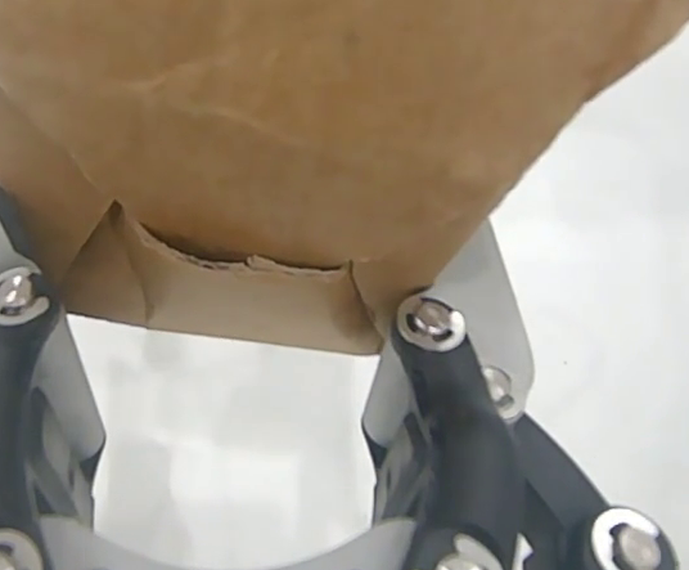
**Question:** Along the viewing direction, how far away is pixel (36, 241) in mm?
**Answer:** 88

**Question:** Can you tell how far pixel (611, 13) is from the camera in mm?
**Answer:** 56

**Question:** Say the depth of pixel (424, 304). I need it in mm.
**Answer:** 100

